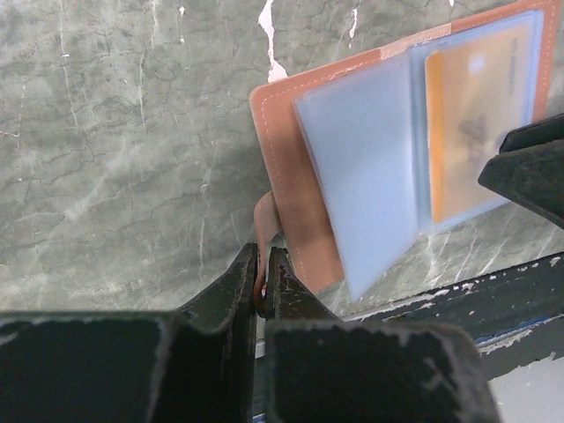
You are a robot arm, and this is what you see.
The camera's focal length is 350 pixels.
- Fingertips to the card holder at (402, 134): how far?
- ~3.0 inches
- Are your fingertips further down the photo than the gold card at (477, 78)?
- yes
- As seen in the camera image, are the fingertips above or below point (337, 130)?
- below
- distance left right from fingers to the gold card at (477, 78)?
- 3.5 inches to the right
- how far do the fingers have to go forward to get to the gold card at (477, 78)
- ~2.7 inches
